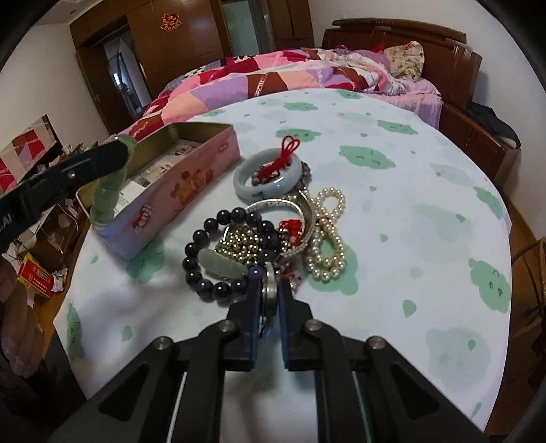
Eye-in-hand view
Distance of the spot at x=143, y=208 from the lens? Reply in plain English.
The spot at x=143, y=208 is at a depth of 17 centimeters.

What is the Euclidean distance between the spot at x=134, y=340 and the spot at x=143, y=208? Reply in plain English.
The real-world distance between the spot at x=134, y=340 and the spot at x=143, y=208 is approximately 12 centimeters.

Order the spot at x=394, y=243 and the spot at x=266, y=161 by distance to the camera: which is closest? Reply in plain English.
Of the spot at x=394, y=243 and the spot at x=266, y=161, the lower depth value goes to the spot at x=394, y=243.

